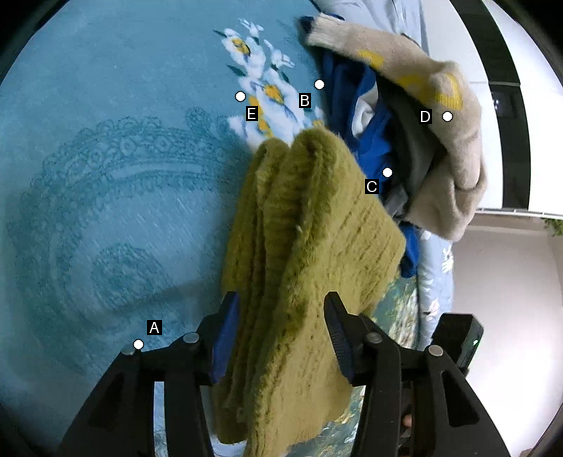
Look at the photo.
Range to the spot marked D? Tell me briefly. I'd estimate 17.5 cm.
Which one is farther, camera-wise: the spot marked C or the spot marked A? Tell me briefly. That's the spot marked C.
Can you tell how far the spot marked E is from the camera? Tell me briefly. The spot marked E sits about 15.4 cm away.
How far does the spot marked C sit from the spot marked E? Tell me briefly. I'd say 24.7 cm.
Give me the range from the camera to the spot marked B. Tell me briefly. The depth is 22.5 cm.
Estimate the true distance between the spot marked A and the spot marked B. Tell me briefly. My estimate is 32.9 cm.
